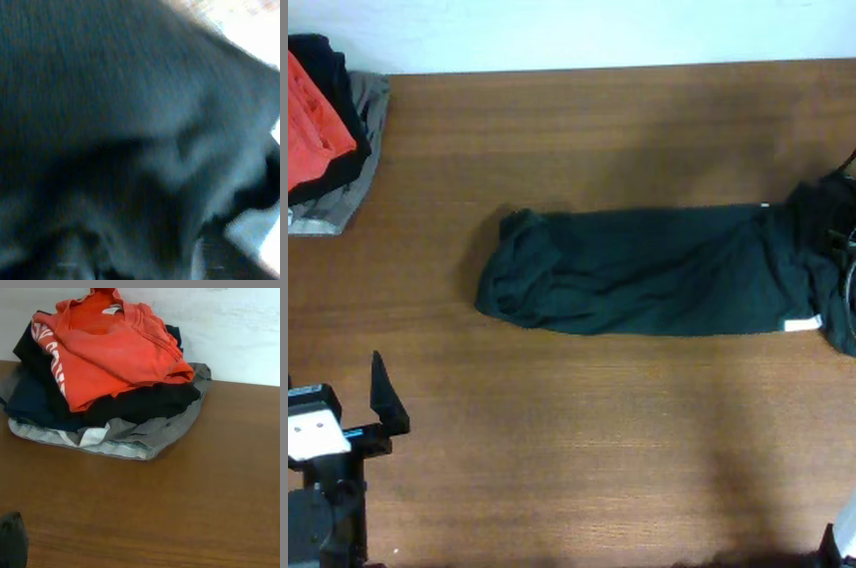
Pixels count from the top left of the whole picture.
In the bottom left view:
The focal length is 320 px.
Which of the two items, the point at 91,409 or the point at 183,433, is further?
the point at 183,433

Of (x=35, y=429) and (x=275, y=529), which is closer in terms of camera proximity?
(x=275, y=529)

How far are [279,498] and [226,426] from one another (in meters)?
0.16

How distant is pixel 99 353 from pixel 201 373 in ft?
0.74

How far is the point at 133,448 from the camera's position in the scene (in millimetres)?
408

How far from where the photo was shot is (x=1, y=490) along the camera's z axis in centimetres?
37.1

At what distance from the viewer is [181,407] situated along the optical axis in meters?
0.44

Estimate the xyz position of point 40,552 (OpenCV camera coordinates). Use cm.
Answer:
(-8.6, 11.0, 29.9)

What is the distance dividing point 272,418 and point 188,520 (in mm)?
254

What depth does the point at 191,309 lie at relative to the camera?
1.846 ft

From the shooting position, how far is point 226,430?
0.46 meters

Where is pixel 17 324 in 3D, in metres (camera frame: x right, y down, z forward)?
(-0.248, -0.211, 0.676)

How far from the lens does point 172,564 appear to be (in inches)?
11.01

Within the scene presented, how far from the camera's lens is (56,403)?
1.412 feet

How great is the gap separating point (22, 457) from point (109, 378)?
14.8 cm

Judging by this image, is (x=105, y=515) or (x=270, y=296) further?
(x=270, y=296)

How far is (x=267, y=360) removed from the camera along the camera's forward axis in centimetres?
57.0
